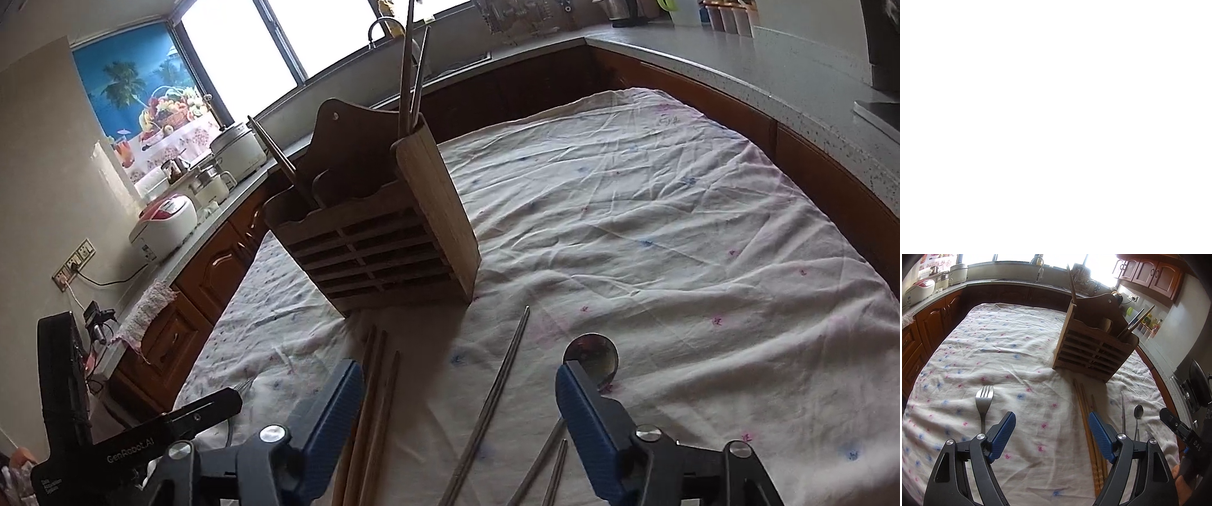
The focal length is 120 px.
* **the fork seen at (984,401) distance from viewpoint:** 160 mm
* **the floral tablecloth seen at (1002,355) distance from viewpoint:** 239 mm
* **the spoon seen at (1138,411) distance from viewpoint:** 233 mm
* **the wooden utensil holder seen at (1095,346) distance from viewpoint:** 204 mm
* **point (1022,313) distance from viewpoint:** 398 mm
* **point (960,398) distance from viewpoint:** 155 mm
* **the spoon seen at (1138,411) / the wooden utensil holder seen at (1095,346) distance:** 195 mm
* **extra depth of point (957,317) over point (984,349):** 577 mm
